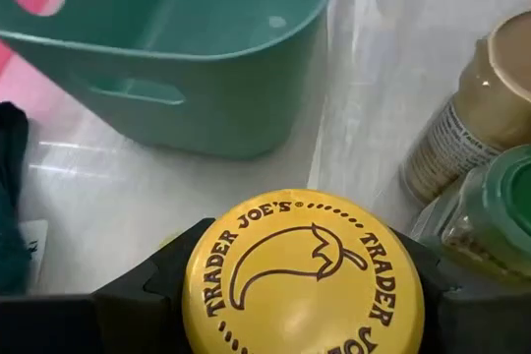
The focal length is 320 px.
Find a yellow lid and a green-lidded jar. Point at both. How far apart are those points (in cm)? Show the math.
Yellow lid: at (303, 284), depth ≈ 6.2 cm
Green-lidded jar: at (493, 222), depth ≈ 10.6 cm
Difference in the image plane ≈ 7.1 cm
Depth difference = 10.6 - 6.2 = 4.4 cm
Total distance = sqrt(difference in the image plane^2 + depth difference^2) = sqrt(7.1^2 + 4.4^2) = 8.4 cm
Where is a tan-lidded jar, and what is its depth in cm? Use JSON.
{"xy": [503, 113], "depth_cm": 12.4}
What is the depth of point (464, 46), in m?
0.284
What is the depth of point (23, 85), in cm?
29.9
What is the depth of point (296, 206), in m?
0.074
